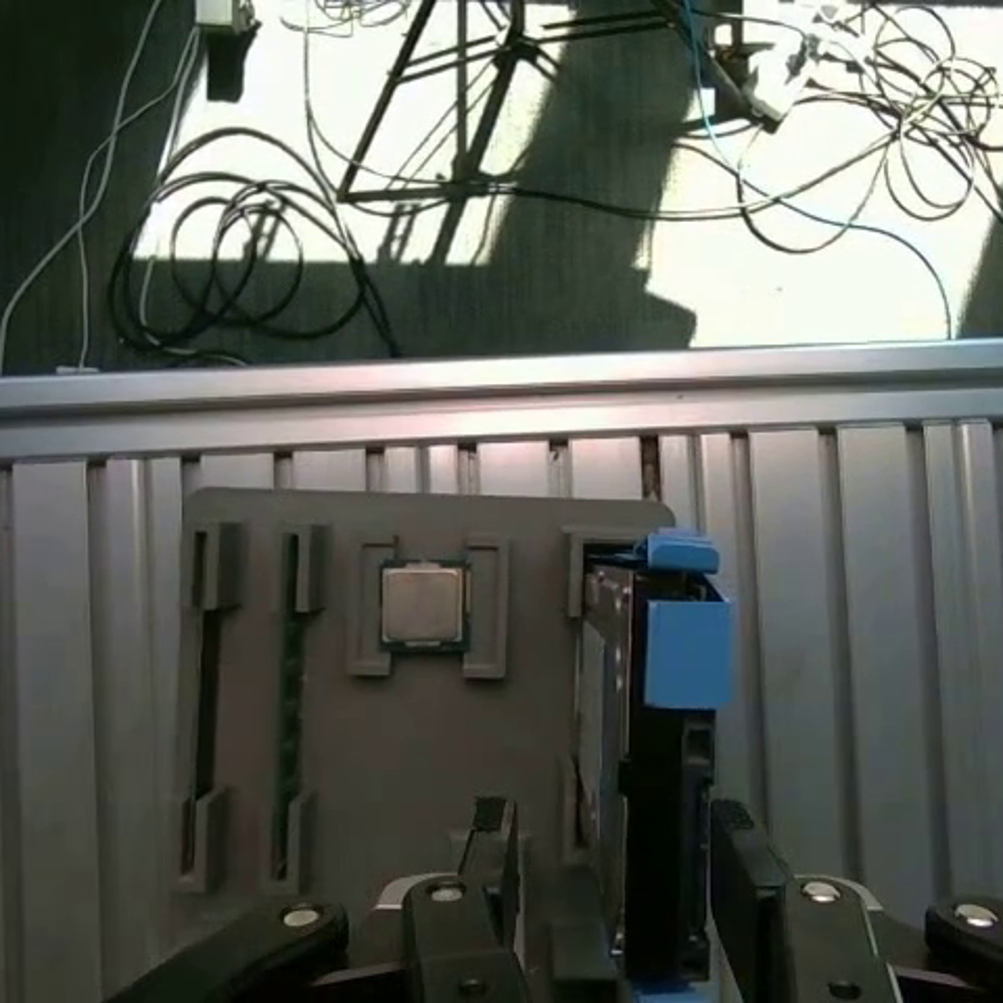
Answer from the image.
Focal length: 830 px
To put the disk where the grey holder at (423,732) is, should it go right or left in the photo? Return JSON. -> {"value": "left"}
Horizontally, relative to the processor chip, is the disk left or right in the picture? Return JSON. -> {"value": "right"}
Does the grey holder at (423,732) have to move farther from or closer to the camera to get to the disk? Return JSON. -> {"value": "closer"}
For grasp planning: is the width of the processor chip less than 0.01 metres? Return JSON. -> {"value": false}
